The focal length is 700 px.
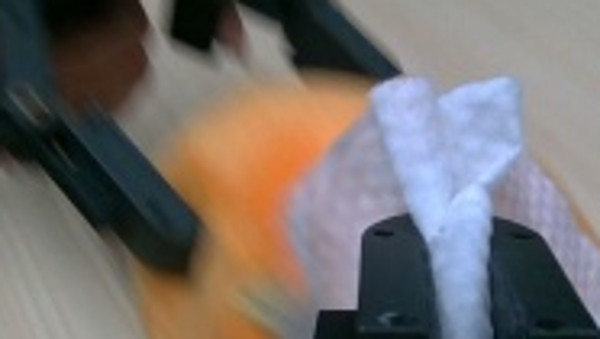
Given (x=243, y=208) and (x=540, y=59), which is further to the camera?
(x=540, y=59)

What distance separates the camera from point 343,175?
0.124 meters

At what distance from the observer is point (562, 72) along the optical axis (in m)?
0.344

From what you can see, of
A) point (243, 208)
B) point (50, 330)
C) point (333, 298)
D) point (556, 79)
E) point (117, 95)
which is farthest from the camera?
point (556, 79)

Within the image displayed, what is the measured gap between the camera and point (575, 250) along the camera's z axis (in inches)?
4.88

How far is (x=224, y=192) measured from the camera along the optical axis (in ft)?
0.462

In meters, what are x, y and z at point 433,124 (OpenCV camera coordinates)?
(0.024, -0.008, 0.124)

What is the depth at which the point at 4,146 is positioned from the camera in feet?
0.511

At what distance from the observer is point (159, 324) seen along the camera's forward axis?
144mm

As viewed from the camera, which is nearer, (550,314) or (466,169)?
(550,314)

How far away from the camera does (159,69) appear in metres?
0.373

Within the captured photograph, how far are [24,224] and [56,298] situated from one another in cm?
4.5

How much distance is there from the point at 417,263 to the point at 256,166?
6.1 centimetres

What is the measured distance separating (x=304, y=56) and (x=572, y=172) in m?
0.152

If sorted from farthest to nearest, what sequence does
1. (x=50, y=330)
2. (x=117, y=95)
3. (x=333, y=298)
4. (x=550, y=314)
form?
(x=50, y=330)
(x=117, y=95)
(x=333, y=298)
(x=550, y=314)

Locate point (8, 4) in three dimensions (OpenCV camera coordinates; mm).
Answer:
(-63, -36, 163)

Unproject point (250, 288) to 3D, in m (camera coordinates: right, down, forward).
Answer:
(-0.008, 0.021, 0.124)

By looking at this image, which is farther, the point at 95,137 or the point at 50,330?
the point at 50,330

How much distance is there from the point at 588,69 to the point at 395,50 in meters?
0.099

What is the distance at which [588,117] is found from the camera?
31.7cm

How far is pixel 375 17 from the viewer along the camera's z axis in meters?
0.394

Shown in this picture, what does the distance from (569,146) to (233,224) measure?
216 millimetres
